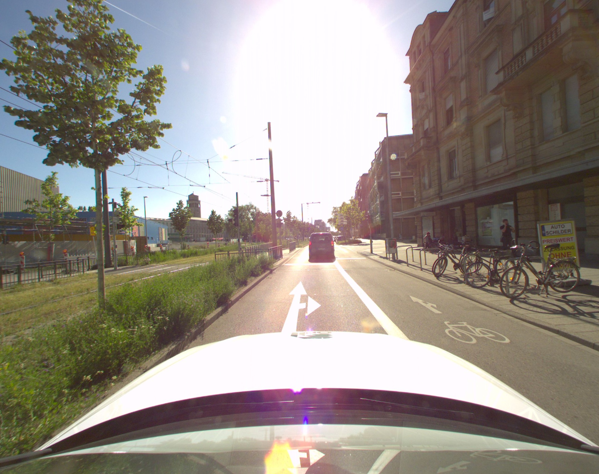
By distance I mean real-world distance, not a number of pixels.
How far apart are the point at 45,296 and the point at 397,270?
12.4 meters

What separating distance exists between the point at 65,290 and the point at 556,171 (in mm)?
17944

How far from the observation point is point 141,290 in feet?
14.9

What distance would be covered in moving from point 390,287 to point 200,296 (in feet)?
17.1

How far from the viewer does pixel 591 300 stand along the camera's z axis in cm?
468

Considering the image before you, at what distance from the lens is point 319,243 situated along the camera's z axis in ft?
55.4

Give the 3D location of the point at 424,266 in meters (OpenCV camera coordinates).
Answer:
(5.60, 1.29, 10.91)

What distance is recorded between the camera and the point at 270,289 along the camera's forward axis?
754cm

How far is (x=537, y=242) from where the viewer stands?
5.08 metres

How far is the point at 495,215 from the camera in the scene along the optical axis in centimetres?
1399

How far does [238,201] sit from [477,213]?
1518cm

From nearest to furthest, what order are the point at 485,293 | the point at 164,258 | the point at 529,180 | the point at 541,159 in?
1. the point at 485,293
2. the point at 529,180
3. the point at 541,159
4. the point at 164,258

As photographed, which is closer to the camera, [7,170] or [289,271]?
[289,271]

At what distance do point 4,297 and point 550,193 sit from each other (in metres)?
22.0

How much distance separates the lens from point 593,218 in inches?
358

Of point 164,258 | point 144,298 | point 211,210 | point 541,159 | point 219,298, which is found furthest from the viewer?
point 211,210

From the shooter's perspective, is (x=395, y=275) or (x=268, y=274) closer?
(x=395, y=275)

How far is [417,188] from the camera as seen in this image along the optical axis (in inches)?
924

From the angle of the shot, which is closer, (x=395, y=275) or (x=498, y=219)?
(x=395, y=275)

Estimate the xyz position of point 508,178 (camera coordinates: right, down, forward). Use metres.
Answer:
(11.41, -3.15, 13.22)

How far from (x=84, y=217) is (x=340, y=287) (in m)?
60.9

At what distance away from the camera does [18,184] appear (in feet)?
175

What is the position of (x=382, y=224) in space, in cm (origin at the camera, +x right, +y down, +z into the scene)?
(1938, -271, 5696)
